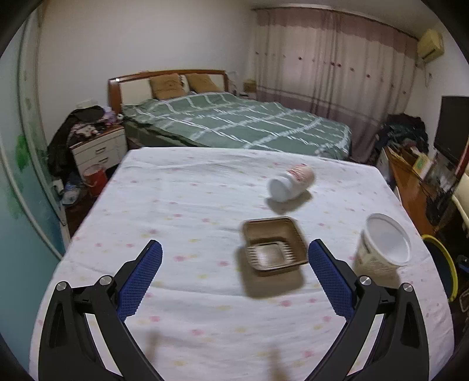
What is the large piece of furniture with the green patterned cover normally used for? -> Sleeping
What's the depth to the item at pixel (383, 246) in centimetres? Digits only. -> 17.6
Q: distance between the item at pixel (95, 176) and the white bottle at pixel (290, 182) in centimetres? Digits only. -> 162.9
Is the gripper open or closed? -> The gripper is open.
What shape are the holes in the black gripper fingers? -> Round
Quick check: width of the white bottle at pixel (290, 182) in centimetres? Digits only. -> 4.4
